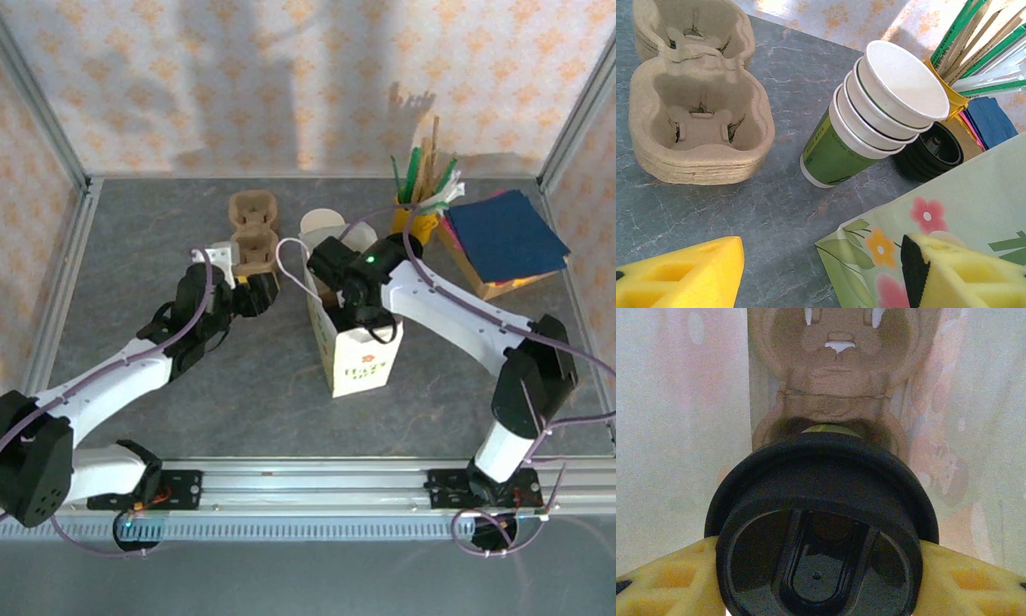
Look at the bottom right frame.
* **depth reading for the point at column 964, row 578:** 6.9cm
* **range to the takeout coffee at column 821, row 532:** 8.0cm
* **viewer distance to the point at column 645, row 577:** 6.8cm
